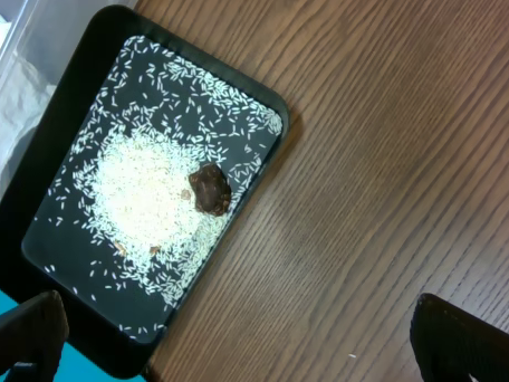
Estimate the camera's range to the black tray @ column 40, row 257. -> 35.9 centimetres
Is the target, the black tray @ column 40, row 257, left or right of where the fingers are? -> left
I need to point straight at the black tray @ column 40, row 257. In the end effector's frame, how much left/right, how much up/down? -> left by 19.7 centimetres, down by 14.9 centimetres
